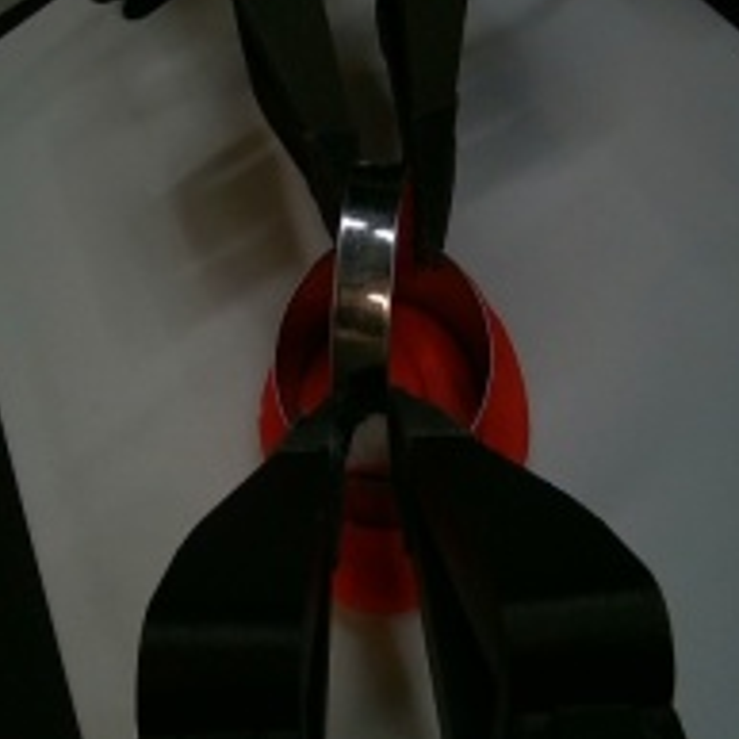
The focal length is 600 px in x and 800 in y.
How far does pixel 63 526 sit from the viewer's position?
17.8 cm

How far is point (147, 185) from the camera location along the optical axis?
0.222 metres

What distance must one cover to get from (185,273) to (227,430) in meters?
0.050

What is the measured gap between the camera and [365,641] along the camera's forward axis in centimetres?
15.7

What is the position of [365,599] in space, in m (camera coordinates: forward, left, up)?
(0.154, 0.001, -0.044)

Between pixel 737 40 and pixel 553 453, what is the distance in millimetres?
131

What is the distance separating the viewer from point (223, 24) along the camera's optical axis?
9.77 inches

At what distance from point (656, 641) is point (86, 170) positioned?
0.230 meters

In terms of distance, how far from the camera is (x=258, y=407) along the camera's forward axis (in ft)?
0.605

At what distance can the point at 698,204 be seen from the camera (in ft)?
0.624

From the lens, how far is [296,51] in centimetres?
13.2

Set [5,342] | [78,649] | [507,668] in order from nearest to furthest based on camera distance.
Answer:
1. [507,668]
2. [78,649]
3. [5,342]

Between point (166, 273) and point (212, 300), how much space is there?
2.1 centimetres

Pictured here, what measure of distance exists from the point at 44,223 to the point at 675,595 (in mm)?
229

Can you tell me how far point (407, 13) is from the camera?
0.138 meters

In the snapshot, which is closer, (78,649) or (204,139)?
(78,649)

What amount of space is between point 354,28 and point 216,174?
71mm

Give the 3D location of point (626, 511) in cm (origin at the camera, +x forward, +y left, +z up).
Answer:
(16.1, -6.7, -2.8)

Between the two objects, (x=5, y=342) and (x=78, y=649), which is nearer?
(x=78, y=649)

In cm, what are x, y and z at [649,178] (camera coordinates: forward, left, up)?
(19.6, -8.8, 4.5)

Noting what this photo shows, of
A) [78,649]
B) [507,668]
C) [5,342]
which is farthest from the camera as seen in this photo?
[5,342]

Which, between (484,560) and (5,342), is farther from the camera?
(5,342)

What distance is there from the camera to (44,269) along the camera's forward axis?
21.5 centimetres
